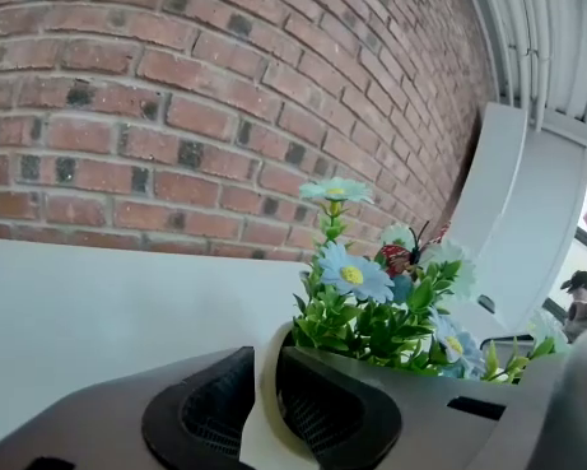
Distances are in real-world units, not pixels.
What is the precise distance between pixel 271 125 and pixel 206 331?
1.142 feet

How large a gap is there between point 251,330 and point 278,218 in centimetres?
25.8

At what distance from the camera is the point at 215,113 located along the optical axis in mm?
269

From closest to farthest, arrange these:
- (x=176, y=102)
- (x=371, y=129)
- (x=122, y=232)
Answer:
(x=176, y=102) < (x=122, y=232) < (x=371, y=129)

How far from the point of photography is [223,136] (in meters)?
0.292

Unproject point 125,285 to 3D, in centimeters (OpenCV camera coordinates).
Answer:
(-21.5, 6.3, 18.6)

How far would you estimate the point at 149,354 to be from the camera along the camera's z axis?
0.426 ft

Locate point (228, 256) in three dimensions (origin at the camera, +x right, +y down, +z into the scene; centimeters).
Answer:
(-13.8, 4.5, 39.3)

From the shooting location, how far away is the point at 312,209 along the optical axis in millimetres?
471

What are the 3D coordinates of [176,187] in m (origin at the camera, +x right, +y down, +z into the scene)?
(-0.190, -0.083, 0.280)

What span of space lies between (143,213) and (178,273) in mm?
122

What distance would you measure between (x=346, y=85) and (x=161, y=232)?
1.602 feet

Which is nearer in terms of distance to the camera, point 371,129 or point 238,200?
point 238,200

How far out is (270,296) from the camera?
30.9 centimetres

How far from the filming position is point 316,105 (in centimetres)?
36.0

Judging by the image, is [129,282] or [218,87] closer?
[129,282]

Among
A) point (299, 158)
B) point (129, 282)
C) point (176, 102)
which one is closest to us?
point (129, 282)

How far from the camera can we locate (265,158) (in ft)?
1.153

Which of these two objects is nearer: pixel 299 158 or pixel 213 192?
pixel 213 192

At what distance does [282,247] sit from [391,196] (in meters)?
0.442

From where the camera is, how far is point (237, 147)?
12.31 inches

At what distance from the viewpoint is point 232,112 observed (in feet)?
0.928

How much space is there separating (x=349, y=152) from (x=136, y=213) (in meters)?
0.473
